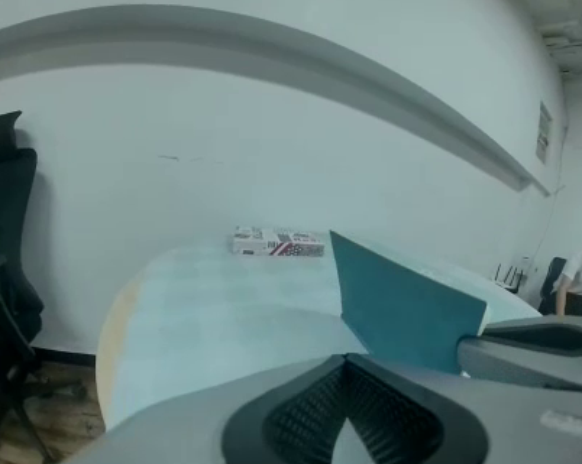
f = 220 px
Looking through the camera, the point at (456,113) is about 0.868 m away.
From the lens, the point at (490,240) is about 1.379 m away.
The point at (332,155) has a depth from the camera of 0.934 m.
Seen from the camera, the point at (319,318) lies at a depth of 0.326 m.
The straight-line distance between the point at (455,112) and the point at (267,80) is 0.927 m.
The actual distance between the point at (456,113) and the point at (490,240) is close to 1.204 m.
